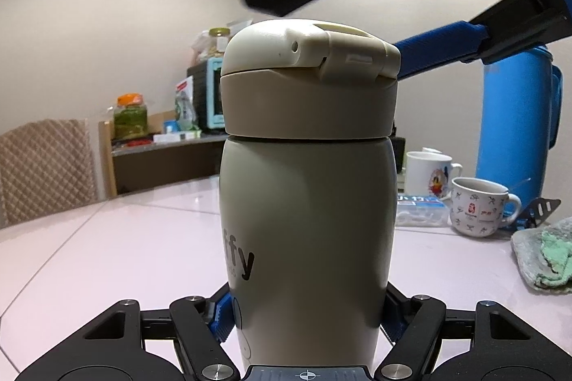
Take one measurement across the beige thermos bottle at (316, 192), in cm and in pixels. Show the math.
Physical span ≈ 5.5 cm
Endpoints: (220, 190), (396, 195)
Span in the image = sqrt((396 - 220)^2 + (195 - 190)^2) = 176 px
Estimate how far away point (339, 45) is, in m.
0.069
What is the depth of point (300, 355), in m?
0.097
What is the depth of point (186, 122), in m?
1.153
